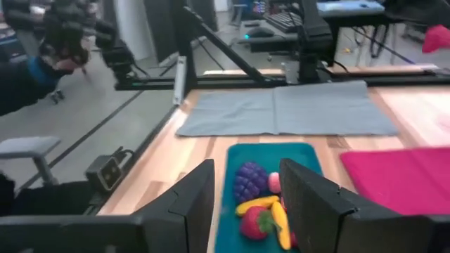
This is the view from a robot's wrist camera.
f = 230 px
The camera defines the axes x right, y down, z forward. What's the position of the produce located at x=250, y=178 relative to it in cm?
(3.5, 7.1, 32.3)

